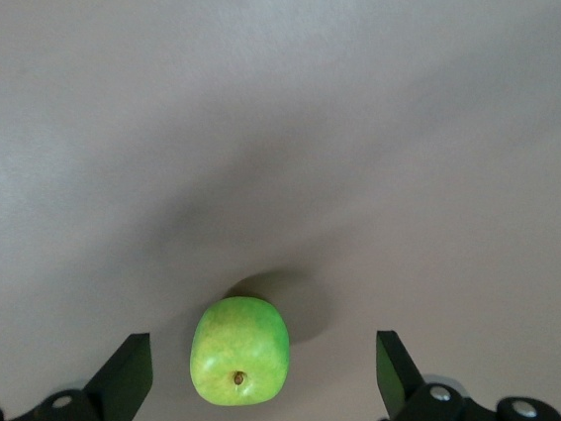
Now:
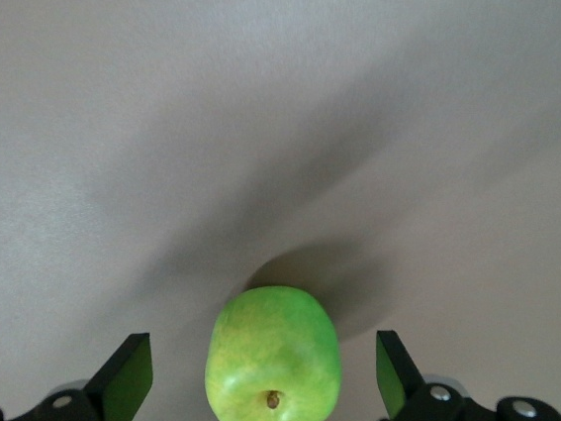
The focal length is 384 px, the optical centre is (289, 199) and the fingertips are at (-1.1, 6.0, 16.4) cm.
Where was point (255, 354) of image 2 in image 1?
[233, 344]
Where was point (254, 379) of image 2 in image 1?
[229, 361]
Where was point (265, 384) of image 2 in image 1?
[236, 366]
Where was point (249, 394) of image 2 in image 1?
[223, 372]
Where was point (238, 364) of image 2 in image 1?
[220, 349]
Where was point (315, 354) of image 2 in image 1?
[273, 349]
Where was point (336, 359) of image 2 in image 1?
[287, 355]
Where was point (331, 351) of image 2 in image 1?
[285, 348]
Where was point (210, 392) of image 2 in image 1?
[194, 368]
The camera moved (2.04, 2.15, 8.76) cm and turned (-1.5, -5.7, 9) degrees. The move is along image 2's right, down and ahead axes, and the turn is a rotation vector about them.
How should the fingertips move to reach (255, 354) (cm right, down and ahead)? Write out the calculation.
Same point in image 1: (233, 344)
Lens distortion: small
Without the rotation = (233, 344) rotated by (1.5, 5.7, -9) degrees = (294, 336)
Shift in x = 294 - 255 = 39 px
Pixels from centre = 294 - 289 = 5 px
Depth = (focal length · move right - pixels from centre · move ahead) / shift = (384 · 2.04 - 5 · 8.76) / 39 = (783.36 - 43.8) / 39 = 739.56 / 39 = 19.0 cm
Right of the camera = (x - centre x) · depth / focal length = (255 - 289) · 19.0 / 384 = -1.7 cm
Down from the camera = (y - centre y) · depth / focal length = (354 - 199) · 19.0 / 384 = 7.7 cm
From the fingertips = (right, down, depth) - fingertips = (-1.7, 7.7, 19.0) - (-1.1, 6.0, 16.4) = (-0.6, 1.7, 2.6) cm
Is that point where the fingertips would close? no
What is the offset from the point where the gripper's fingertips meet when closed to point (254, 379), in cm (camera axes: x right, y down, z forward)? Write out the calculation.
Same point in image 1: (229, 361)
Lens distortion: small
Without the rotation = (229, 361) rotated by (1.5, 5.7, -9) degrees = (293, 352)
Shift in x = 293 - 254 = 39 px
Pixels from centre = 293 - 289 = 4 px
Depth = (focal length · move right - pixels from centre · move ahead) / shift = (384 · 2.04 - 4 · 8.76) / 39 = (783.36 - 35.04) / 39 = 748.32 / 39 = 19.2 cm
Right of the camera = (x - centre x) · depth / focal length = (254 - 289) · 19.2 / 384 = -1.8 cm
Down from the camera = (y - centre y) · depth / focal length = (379 - 199) · 19.2 / 384 = 9.0 cm
From the fingertips = (right, down, depth) - fingertips = (-1.8, 9.0, 19.2) - (-1.1, 6.0, 16.4) = (-0.7, 3.0, 2.8) cm
Is that point where the fingertips would close? no
